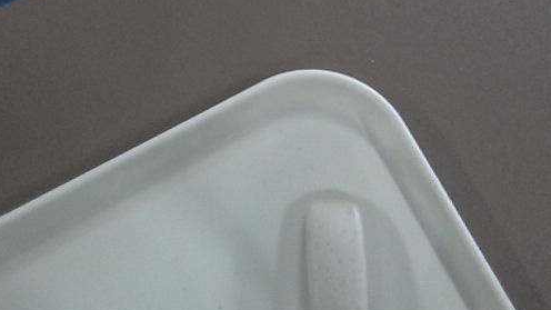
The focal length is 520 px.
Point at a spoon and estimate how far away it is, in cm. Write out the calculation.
Location: (332, 272)
Edge pixels: (306, 281), (367, 278)
Size in the image = sqrt((367 - 306)^2 + (281 - 278)^2) = 61 px
Physical size: about 1.9 cm
Depth = focal length * physical size / size in the image = 520 * 1.9 / 61 = 16.2 cm
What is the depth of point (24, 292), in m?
0.162
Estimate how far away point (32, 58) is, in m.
0.181
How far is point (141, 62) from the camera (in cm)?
18.2
